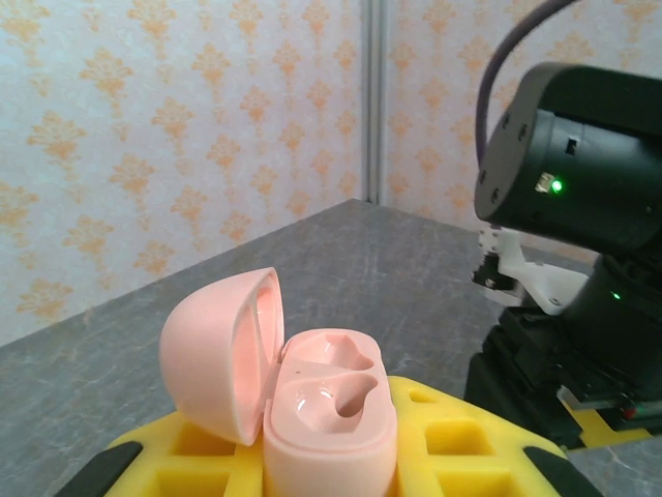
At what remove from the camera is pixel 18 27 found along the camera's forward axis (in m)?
0.41

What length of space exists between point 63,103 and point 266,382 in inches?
20.39

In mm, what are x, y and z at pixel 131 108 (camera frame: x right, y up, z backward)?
(-246, 179, -512)

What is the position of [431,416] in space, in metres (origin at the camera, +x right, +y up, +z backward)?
(0.018, -0.028, -0.069)

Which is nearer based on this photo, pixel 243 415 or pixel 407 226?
pixel 243 415

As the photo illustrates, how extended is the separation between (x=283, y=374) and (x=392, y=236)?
2.118 ft

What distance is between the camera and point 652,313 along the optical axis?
0.567 ft

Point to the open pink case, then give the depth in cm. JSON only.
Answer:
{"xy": [331, 415], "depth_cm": 6.6}

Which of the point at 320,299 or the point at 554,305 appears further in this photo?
the point at 320,299

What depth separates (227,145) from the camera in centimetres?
62.8

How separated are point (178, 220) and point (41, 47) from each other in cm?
25.8

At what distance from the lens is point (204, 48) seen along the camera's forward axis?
1.827 feet

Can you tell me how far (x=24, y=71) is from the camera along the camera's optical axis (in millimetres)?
426

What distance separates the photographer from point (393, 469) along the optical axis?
58 mm

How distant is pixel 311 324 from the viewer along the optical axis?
0.49 metres

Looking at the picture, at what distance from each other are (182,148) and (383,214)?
1.280 feet

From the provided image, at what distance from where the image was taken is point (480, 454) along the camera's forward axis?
64 mm

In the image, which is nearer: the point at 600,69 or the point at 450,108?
the point at 600,69
